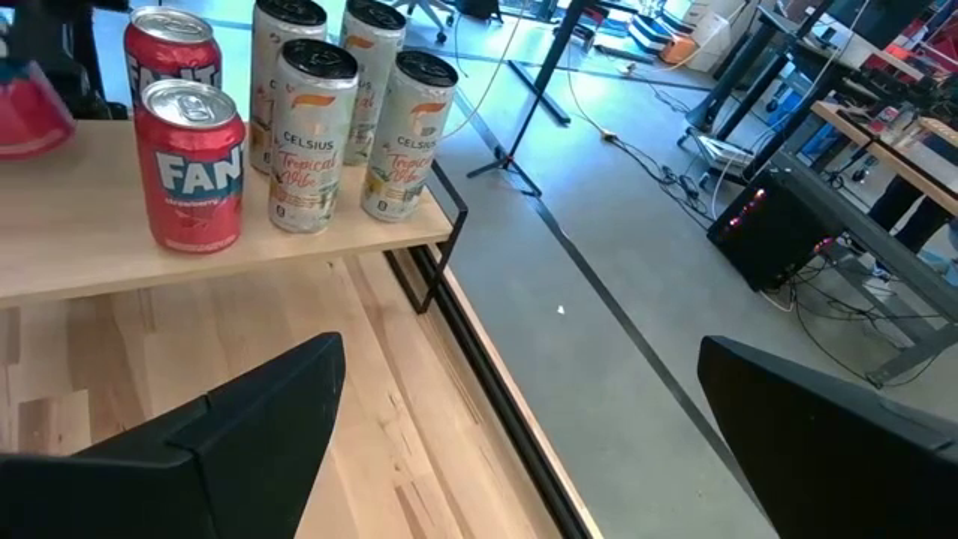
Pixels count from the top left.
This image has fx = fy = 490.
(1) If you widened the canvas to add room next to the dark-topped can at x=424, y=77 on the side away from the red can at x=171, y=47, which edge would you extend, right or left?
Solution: Right
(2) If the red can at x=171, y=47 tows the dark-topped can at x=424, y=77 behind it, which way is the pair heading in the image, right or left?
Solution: Left
